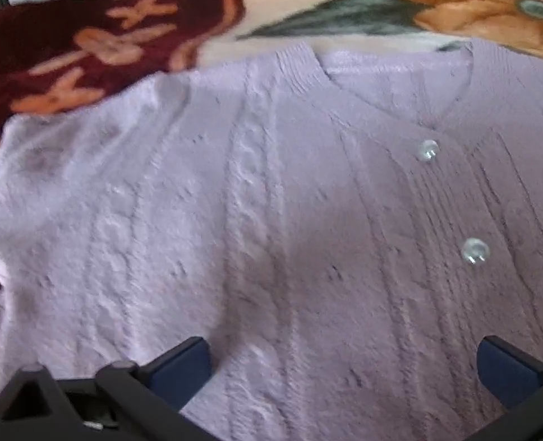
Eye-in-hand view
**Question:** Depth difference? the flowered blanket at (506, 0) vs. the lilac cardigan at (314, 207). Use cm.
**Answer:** approximately 27.3 cm

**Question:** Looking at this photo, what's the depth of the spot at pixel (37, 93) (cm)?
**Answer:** approximately 35.9 cm

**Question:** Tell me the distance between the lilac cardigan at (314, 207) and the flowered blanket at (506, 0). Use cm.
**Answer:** approximately 52.5 cm

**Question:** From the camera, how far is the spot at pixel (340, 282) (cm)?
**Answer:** approximately 17.6 cm

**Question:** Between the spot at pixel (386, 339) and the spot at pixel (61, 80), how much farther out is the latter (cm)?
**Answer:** approximately 21.5 cm

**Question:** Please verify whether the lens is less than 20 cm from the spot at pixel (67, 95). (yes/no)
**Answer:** no

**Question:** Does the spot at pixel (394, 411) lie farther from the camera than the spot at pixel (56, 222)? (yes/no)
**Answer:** no

